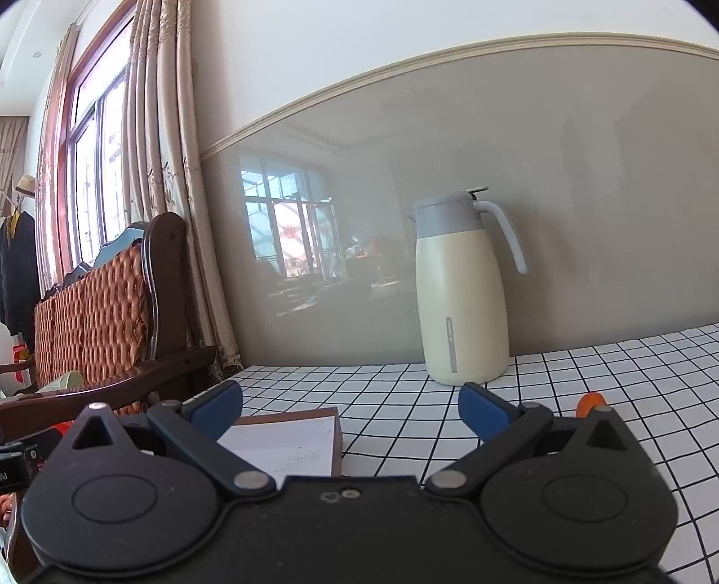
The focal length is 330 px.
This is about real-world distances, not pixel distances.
distance from pixel <619, 200> to pixel <614, 475> is roughly 57 centimeters
Of pixel <166, 301> and pixel <517, 339>, the one in front from the camera's view is pixel <517, 339>.
From where the picture was taken, pixel <471, 73> is about 46 centimeters away.
The image puts pixel <338, 188> at a depth of 61 centimeters.
